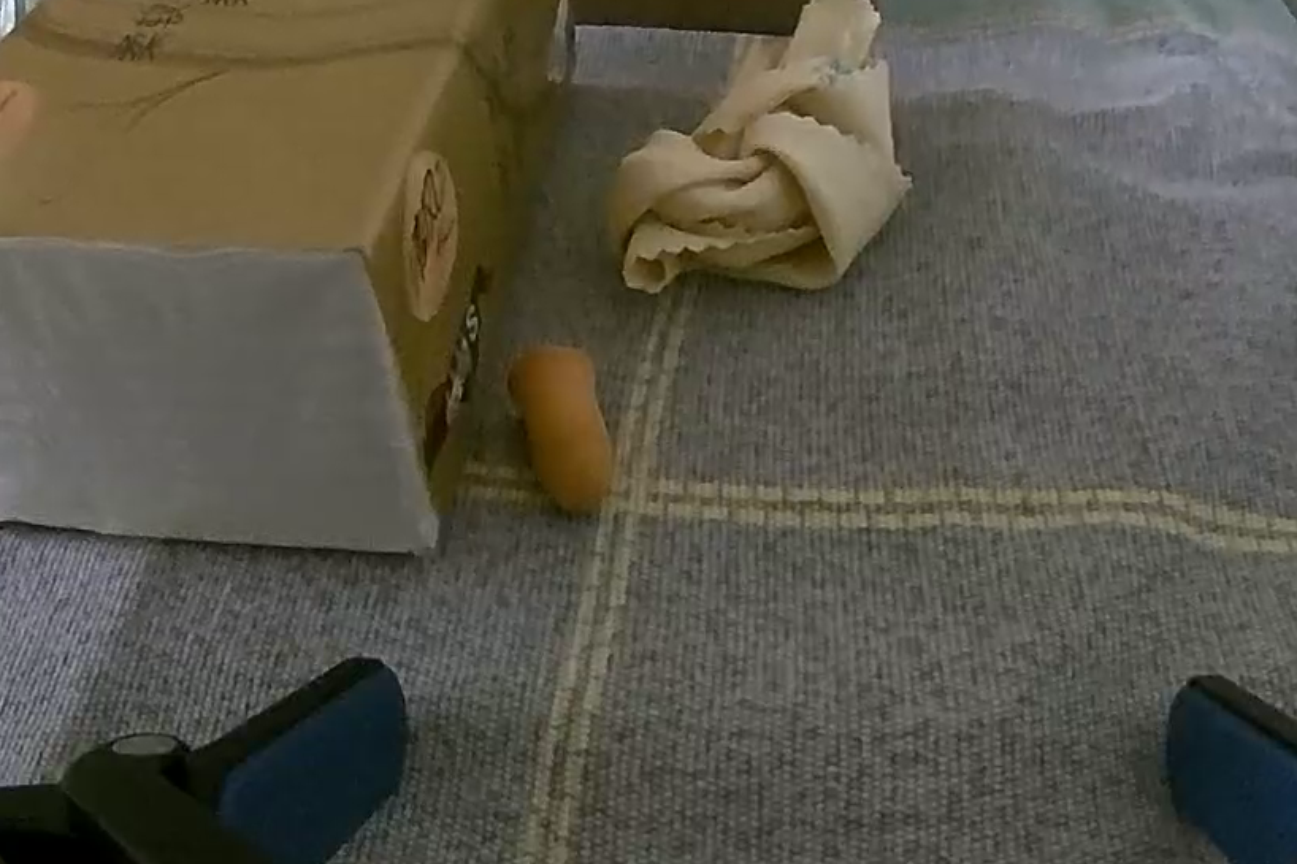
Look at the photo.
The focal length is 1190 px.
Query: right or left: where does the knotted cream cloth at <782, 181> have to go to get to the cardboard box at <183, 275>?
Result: Left.
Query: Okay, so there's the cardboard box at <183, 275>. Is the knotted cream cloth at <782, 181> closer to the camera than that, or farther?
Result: Farther.
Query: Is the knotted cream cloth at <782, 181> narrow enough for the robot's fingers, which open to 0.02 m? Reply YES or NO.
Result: NO.
